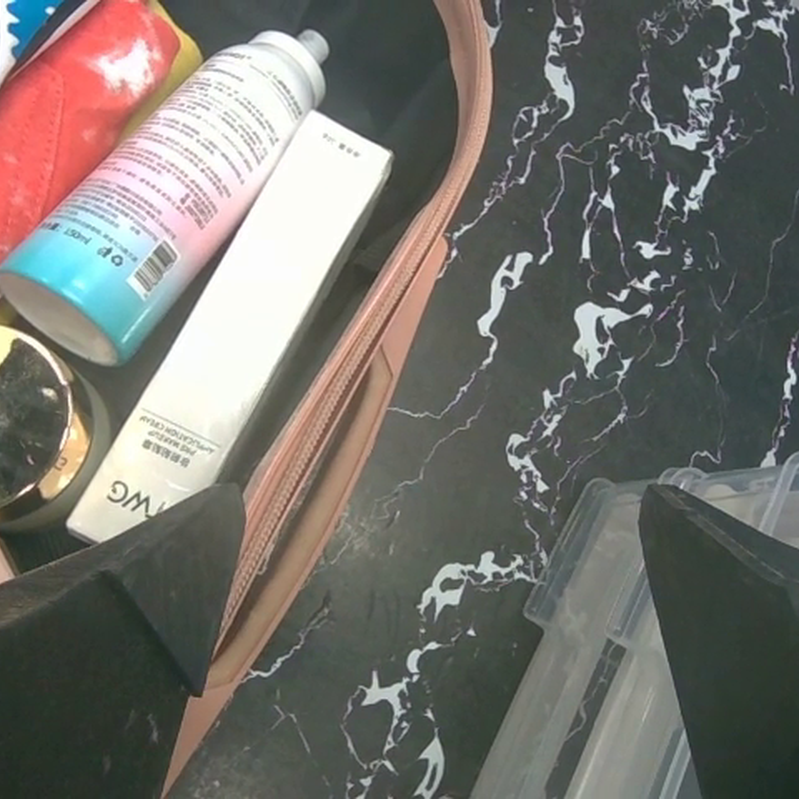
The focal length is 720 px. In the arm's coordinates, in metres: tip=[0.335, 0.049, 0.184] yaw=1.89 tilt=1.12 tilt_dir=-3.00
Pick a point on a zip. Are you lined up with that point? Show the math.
Zip: at (283, 483)
Where the gripper would land, going straight down: (343, 524)
Offset right in the image ≈ -0.023 m
Offset up in the image ≈ 0.010 m
Image right, in the arm's axes = (cos(yaw), sin(yaw)) = (cos(1.89), sin(1.89)) = (-0.314, 0.949)
Image up, in the arm's axes = (-sin(yaw), cos(yaw)) = (-0.949, -0.314)
Move = offset right × image right + offset up × image up = -0.023 × (-0.314, 0.949) + 0.010 × (-0.949, -0.314) = (-0.002, -0.025) m
Goal = tip + move = (0.335, 0.049) + (-0.002, -0.025) = (0.333, 0.024) m
Length of the move = √((-0.002)² + (-0.025)²) = 0.025 m
Lined up (within 0.02 m)? 0.025 ≥ 0.02, so no
